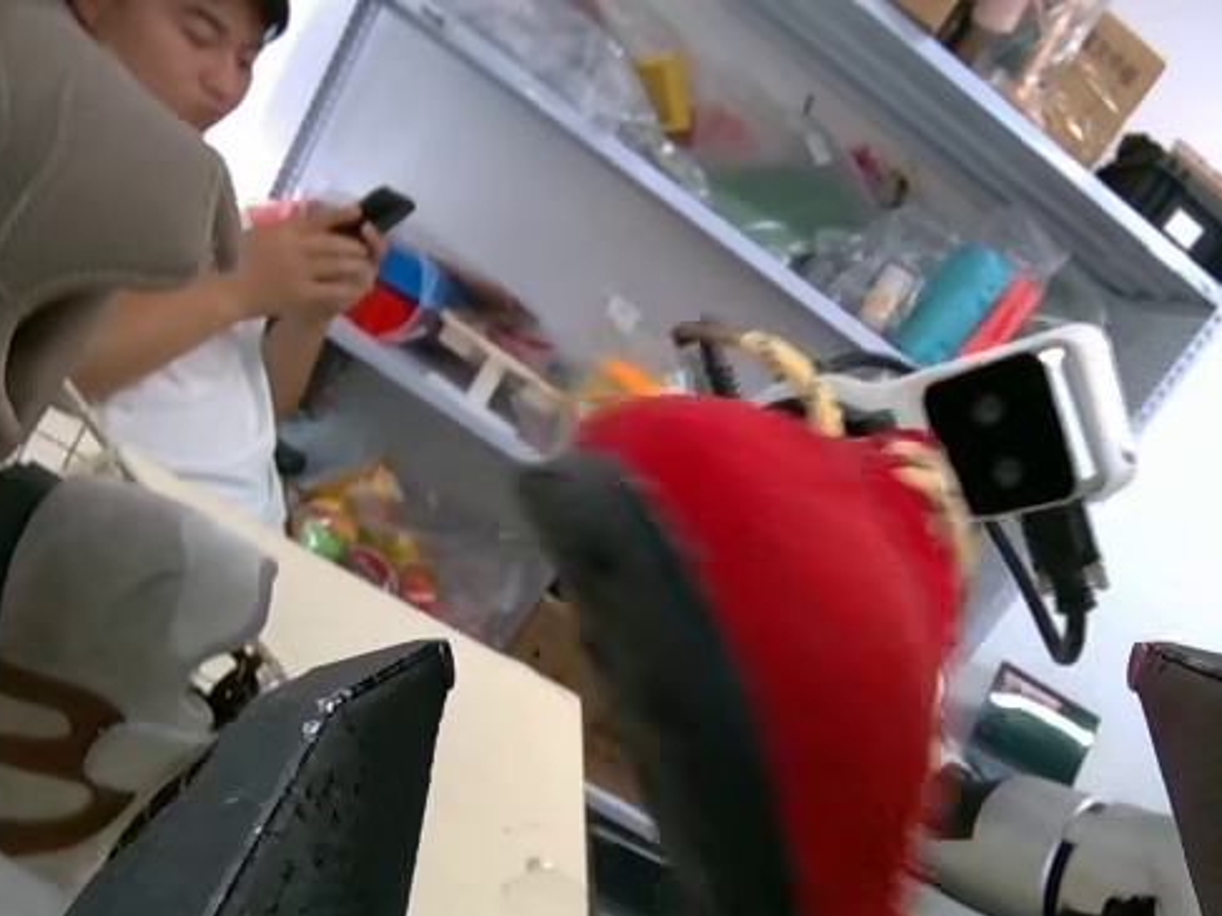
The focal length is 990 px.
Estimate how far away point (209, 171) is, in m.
0.197
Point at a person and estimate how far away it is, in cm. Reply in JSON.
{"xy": [201, 324], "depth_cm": 96.6}
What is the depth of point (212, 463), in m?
1.043
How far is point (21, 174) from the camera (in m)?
0.181
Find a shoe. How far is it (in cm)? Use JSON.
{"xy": [776, 678], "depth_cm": 10.6}
